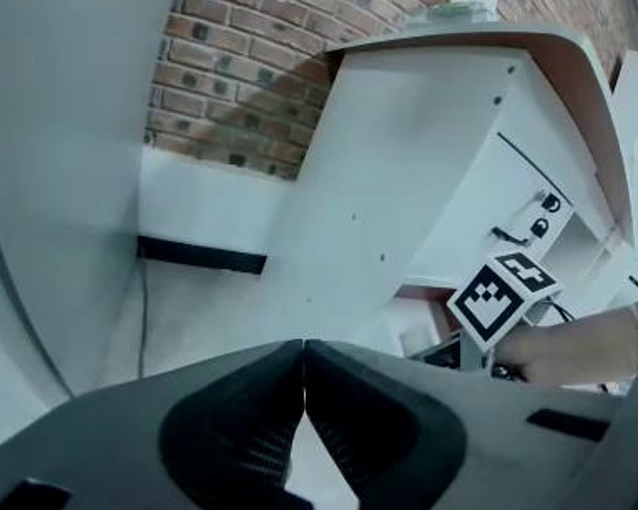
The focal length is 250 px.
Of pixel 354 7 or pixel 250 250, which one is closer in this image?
pixel 354 7

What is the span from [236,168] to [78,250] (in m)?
0.501

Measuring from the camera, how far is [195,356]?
62.0 centimetres

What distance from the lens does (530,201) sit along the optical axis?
29.3cm

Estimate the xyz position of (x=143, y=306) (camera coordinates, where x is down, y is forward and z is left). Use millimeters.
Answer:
(162, 635, 498)

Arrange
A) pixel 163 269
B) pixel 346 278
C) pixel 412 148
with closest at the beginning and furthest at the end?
pixel 412 148 → pixel 346 278 → pixel 163 269

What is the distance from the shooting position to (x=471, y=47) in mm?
208

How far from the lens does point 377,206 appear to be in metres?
0.353

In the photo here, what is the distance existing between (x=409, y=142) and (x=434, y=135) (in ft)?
0.144

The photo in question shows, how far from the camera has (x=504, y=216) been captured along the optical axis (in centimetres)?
29.2

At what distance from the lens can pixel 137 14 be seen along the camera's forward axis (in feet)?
0.754

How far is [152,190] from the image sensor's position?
0.639 metres

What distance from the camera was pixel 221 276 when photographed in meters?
0.841

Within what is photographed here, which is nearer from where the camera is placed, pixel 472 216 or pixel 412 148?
pixel 472 216

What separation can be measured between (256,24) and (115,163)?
489 mm

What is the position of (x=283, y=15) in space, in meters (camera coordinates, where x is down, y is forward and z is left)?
(-0.610, 0.473, 0.084)

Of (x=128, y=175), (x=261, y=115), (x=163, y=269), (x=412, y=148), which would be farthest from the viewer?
(x=163, y=269)

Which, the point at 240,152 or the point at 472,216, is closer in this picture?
the point at 472,216

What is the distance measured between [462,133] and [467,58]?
0.096 meters

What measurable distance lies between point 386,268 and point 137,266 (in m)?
0.769

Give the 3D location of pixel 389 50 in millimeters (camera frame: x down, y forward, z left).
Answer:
(-350, 348, -130)

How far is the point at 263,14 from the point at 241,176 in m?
0.461

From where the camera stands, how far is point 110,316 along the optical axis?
1.659ft
